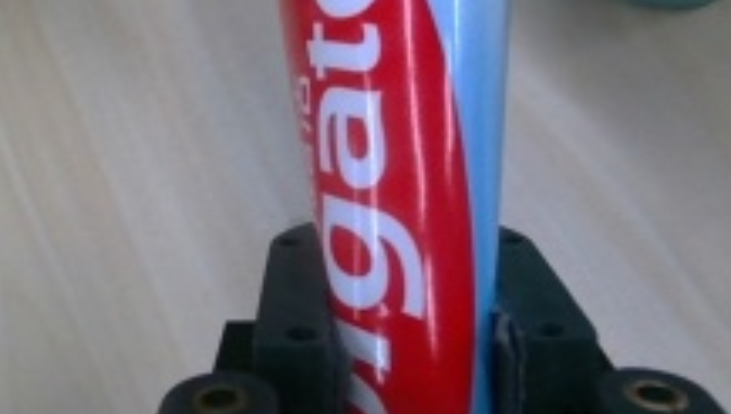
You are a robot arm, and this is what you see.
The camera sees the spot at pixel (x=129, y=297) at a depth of 7.7 inches.
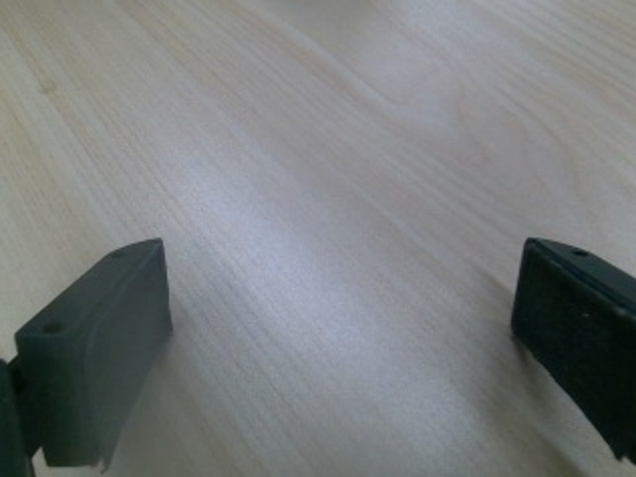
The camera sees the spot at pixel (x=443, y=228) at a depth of 4.6 inches.
